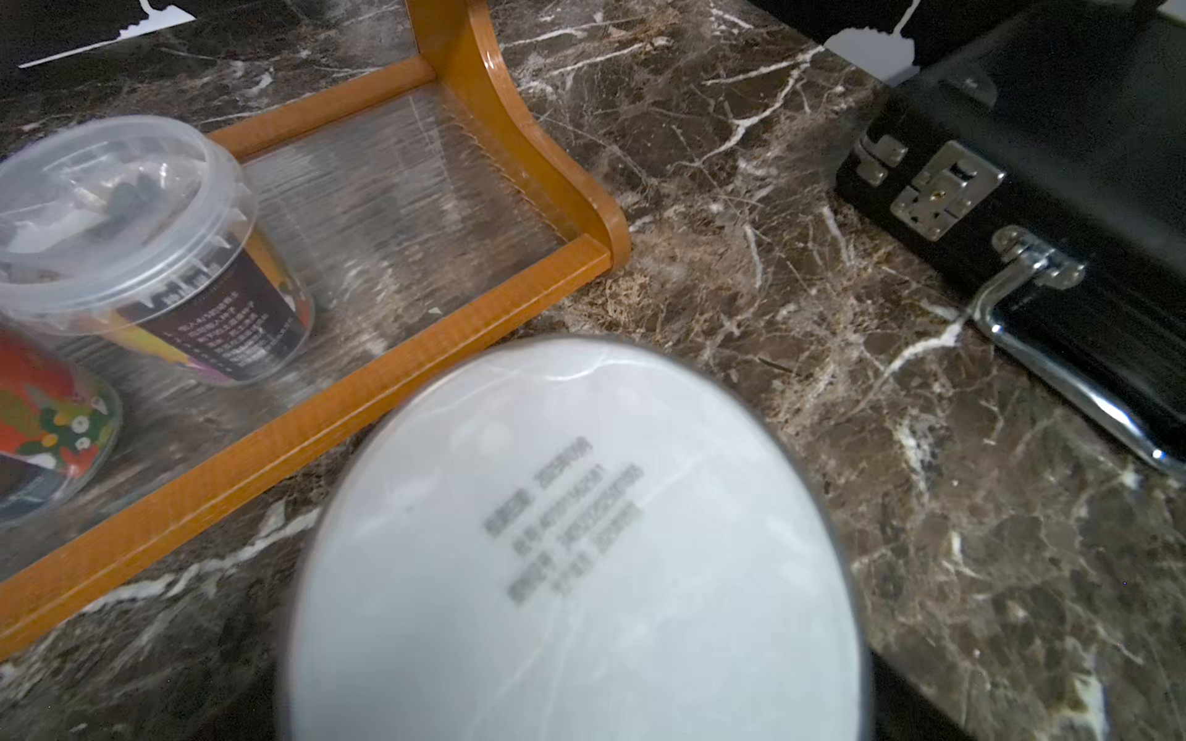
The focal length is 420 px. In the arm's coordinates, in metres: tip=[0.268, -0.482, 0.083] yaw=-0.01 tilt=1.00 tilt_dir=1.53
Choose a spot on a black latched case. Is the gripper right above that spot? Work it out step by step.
Black latched case: pixel (1026, 192)
Where the gripper would land: (572, 604)
Offset right in the image ≈ 0.194 m
Offset up in the image ≈ 0.145 m
Image right, in the arm's axes = (cos(yaw), sin(yaw)) = (cos(-0.01), sin(-0.01)) = (1.000, -0.010)
Image up, in the arm's axes = (-sin(yaw), cos(yaw)) = (0.010, 1.000)
Move = offset right × image right + offset up × image up = 0.194 × (1.000, -0.010) + 0.145 × (0.010, 1.000) = (0.195, 0.143) m
New position = tip + move = (0.268, -0.482) + (0.195, 0.143) = (0.463, -0.339) m
Distance to move = √(0.195² + 0.143²) = 0.242 m
Lined up (within 0.02 m)? 0.242 ≥ 0.02, so no
